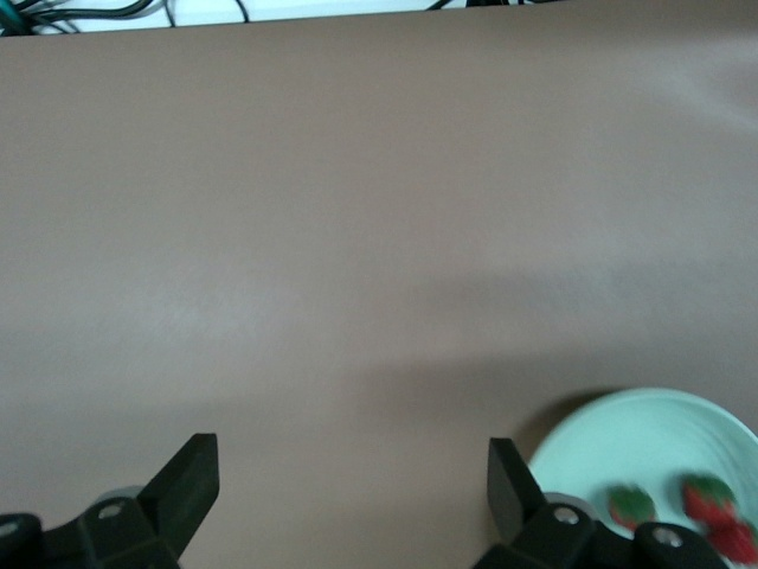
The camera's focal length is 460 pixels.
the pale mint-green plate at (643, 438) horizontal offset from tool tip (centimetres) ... 20.7 right
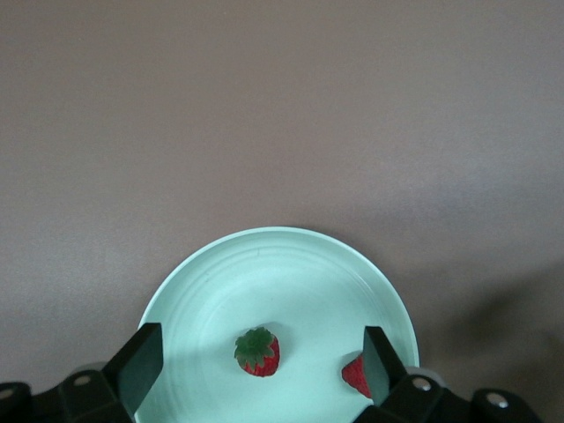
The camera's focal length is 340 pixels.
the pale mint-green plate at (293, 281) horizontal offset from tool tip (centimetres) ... 1.6 right
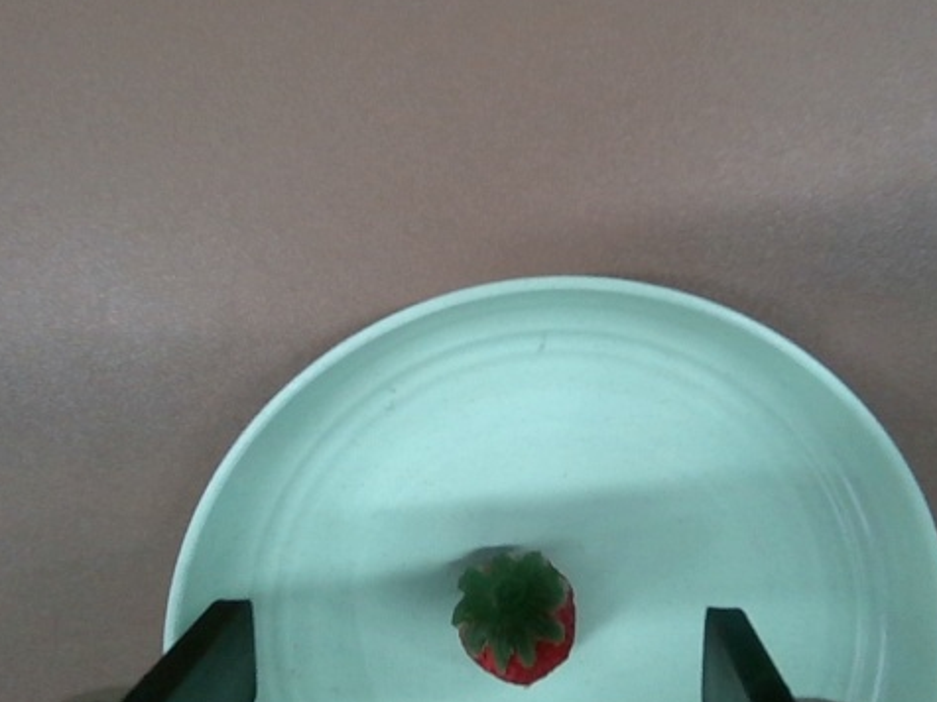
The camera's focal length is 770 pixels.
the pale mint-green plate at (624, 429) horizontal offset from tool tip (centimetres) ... 3.6 right
